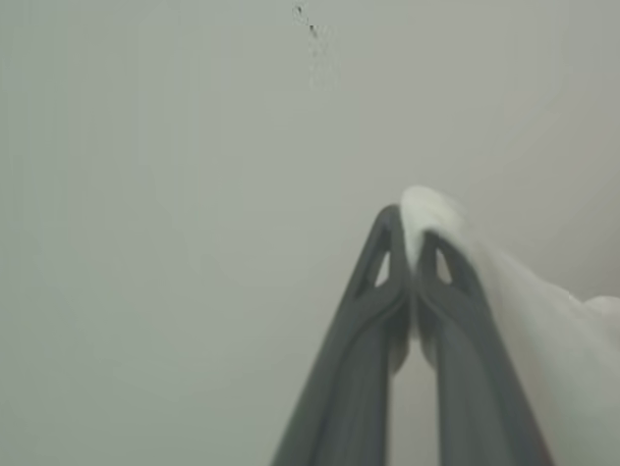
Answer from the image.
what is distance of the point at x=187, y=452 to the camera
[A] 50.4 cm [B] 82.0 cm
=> A
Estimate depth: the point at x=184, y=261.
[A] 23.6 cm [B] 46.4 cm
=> B
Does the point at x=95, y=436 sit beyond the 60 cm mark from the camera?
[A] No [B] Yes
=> A
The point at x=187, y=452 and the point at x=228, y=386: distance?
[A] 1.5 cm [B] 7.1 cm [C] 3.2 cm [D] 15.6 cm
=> B
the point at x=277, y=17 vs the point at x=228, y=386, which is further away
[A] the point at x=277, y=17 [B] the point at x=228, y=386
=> B
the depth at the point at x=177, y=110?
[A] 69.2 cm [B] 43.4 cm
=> B
